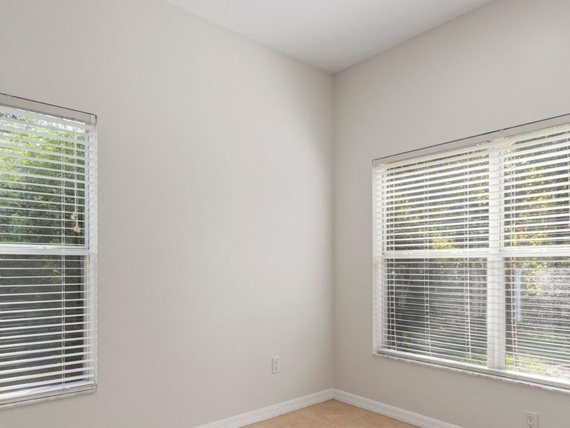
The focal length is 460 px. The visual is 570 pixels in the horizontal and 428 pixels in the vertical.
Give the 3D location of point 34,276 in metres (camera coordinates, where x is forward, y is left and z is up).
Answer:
(2.51, 1.34, -0.35)

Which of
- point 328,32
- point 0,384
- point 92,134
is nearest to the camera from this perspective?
point 0,384

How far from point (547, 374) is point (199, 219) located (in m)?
2.40

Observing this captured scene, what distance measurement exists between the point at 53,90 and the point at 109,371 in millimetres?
1617

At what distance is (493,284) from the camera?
2.86 metres

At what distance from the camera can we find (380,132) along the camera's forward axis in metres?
3.68

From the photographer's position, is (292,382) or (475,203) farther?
(292,382)

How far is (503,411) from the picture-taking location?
268cm

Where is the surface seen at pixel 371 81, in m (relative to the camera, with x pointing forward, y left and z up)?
(3.80, -0.72, 1.07)

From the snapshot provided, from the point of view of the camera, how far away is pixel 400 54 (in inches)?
141

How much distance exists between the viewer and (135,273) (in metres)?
2.83

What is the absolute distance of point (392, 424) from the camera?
10.5ft

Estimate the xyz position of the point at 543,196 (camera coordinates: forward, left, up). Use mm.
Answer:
(2644, -1539, 99)

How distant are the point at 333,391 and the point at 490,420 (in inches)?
57.0

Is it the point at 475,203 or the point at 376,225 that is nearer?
the point at 475,203

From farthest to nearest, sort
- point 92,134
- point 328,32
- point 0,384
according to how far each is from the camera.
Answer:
point 328,32 → point 92,134 → point 0,384

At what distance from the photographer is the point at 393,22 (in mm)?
3280

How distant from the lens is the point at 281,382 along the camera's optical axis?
11.5 ft

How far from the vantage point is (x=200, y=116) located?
10.7 ft

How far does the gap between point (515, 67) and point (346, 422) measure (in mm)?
2677

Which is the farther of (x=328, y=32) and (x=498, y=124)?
(x=328, y=32)

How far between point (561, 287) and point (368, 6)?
2130mm

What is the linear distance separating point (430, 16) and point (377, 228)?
5.10 ft
